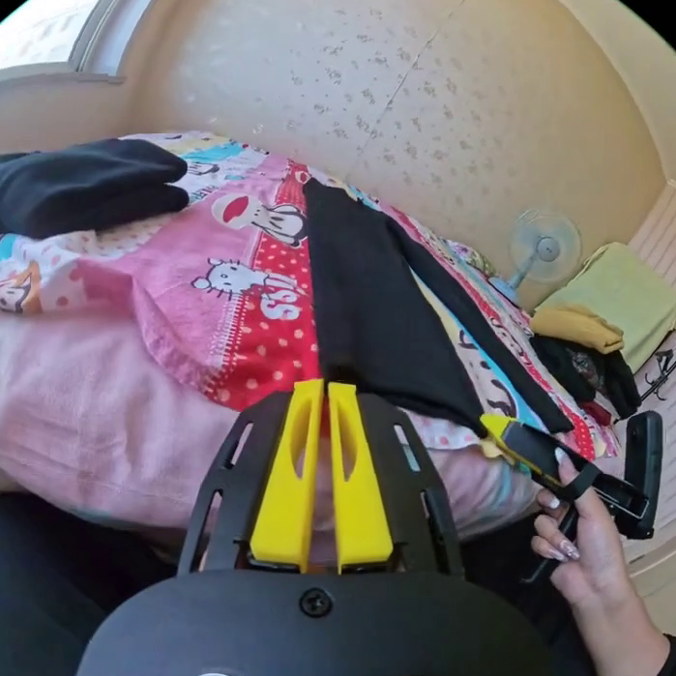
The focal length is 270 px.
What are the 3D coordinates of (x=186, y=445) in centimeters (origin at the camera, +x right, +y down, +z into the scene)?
(-9.2, 6.1, 14.0)

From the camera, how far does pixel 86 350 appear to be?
0.136 meters

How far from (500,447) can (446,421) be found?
6.7 centimetres

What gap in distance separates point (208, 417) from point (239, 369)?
41mm

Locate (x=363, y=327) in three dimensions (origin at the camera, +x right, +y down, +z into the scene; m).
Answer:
(0.027, -0.012, 0.294)

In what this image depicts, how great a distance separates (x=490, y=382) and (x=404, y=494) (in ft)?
1.200

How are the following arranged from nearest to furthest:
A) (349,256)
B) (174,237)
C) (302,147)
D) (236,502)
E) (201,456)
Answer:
(236,502), (201,456), (174,237), (349,256), (302,147)

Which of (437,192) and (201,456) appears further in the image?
(437,192)

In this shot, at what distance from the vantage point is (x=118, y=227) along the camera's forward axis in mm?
270

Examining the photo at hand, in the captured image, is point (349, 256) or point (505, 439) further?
point (349, 256)

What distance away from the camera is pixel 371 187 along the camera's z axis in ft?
5.722

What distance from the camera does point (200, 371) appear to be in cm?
16.9

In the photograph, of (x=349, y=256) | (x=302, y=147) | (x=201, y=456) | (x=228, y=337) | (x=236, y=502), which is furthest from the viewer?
(x=302, y=147)

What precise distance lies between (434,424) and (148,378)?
22.8 cm

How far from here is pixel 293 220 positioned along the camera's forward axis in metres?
0.534

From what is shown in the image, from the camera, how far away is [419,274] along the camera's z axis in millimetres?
738

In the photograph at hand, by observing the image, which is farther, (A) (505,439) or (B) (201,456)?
(A) (505,439)

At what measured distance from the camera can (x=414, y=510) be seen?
0.212 ft

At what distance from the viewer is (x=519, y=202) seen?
181.8cm

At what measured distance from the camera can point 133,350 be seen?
6.23 inches

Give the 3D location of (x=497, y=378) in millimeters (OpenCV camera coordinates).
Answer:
(252, 55, 390)

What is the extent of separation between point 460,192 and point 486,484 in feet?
6.980

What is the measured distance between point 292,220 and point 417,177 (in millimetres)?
1613
